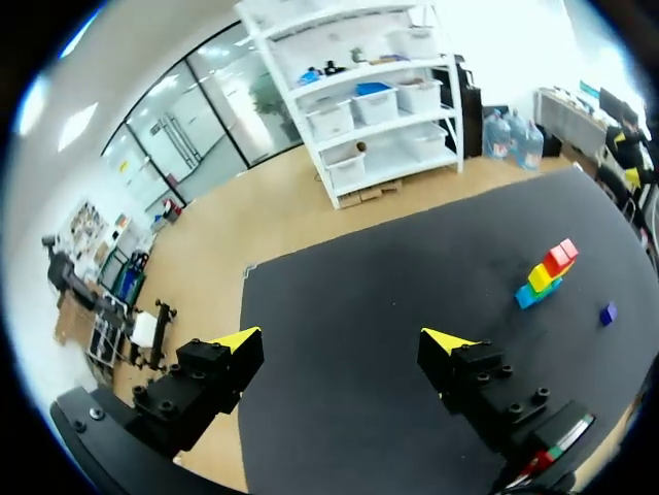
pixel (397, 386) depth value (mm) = 268
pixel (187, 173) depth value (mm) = 2756
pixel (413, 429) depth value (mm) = 217
